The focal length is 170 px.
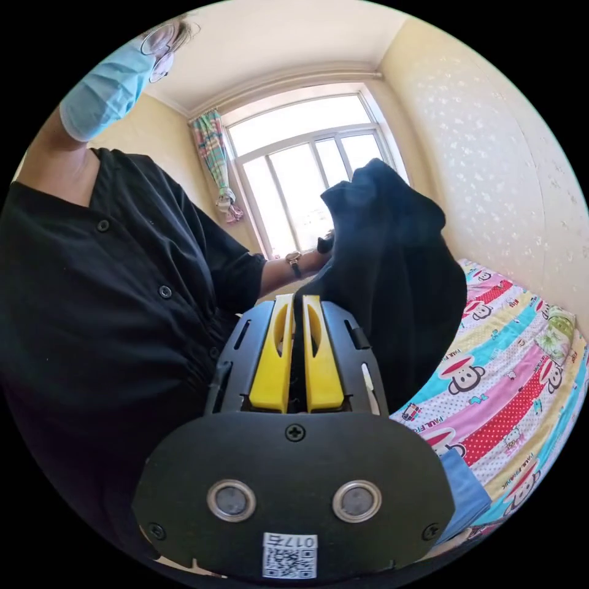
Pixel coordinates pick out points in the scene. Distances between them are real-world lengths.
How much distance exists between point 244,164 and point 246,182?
279mm

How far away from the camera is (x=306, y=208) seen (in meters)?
1.806

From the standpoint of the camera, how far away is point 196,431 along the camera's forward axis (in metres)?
0.041

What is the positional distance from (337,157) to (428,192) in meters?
1.114

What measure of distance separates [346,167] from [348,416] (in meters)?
2.259

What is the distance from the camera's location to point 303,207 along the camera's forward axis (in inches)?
70.84

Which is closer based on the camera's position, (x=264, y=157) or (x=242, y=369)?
(x=242, y=369)

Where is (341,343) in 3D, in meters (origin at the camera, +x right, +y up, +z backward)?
(0.024, -0.021, -0.082)

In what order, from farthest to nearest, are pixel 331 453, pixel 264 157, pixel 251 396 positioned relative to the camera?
pixel 264 157 → pixel 251 396 → pixel 331 453

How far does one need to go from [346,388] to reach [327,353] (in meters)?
0.019

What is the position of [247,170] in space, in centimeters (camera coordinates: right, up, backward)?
(-54.3, 152.2, -163.6)

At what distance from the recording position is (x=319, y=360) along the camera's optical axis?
0.075 meters

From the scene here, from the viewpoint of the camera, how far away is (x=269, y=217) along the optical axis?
185.7cm

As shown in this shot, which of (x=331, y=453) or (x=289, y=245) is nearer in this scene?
(x=331, y=453)

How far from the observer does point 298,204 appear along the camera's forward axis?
5.867 feet

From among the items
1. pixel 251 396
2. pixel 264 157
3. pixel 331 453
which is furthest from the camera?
pixel 264 157

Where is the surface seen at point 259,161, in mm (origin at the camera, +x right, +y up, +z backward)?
(-396, 1618, -1593)

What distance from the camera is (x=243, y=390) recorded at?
0.203ft

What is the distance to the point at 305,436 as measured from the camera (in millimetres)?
43

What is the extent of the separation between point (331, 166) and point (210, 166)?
4.366 feet

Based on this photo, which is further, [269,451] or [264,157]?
[264,157]

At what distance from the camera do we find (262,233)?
1.873m
